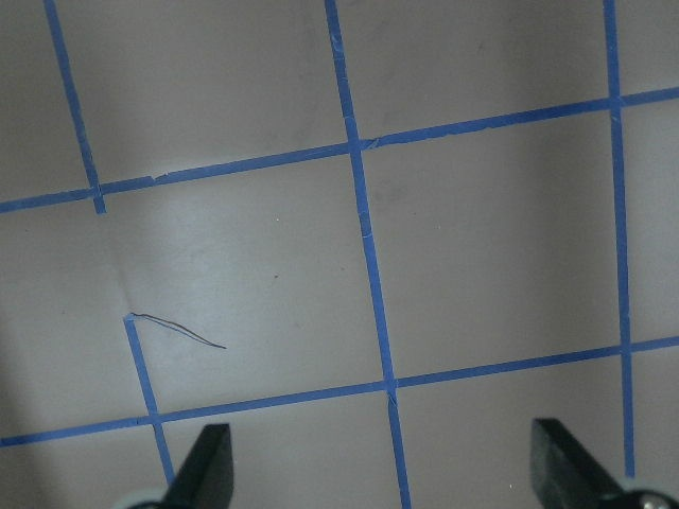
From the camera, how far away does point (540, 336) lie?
1.610 ft

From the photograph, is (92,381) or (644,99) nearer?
(644,99)

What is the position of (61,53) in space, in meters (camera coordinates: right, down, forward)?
(-0.251, -0.180, 0.438)

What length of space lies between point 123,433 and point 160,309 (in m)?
0.145

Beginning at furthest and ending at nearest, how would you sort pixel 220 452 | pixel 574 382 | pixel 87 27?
pixel 574 382
pixel 87 27
pixel 220 452

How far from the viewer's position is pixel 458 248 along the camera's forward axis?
1.551 feet

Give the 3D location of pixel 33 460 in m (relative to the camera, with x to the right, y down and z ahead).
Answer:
(-0.329, 0.220, 0.523)

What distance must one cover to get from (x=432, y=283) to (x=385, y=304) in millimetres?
50

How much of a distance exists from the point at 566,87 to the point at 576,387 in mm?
294

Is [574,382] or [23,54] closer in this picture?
[23,54]

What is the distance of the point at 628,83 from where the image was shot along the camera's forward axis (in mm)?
441

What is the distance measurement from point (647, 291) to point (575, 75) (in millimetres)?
219

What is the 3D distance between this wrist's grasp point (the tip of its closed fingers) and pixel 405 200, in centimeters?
32.6

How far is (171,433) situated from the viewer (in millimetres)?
515

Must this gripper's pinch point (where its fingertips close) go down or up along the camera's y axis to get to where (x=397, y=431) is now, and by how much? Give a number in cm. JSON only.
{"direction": "down", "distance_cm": 12.6}

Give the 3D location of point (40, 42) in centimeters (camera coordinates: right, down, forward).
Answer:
(-26.8, -18.9, 43.6)

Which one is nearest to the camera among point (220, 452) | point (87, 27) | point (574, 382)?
point (220, 452)

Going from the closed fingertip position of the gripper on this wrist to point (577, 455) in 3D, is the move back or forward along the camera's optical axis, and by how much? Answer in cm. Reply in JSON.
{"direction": "back", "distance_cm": 3.9}

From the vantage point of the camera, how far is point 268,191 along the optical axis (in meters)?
0.463

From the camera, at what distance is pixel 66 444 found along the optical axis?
519mm

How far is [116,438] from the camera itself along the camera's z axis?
51.7 centimetres

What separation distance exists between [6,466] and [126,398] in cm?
16.1

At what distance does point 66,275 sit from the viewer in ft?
1.576

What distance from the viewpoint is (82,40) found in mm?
436

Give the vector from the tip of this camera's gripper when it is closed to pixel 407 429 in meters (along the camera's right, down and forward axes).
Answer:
(0.057, 0.125, 0.353)

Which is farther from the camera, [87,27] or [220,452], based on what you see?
[87,27]

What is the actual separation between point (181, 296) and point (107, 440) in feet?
0.596
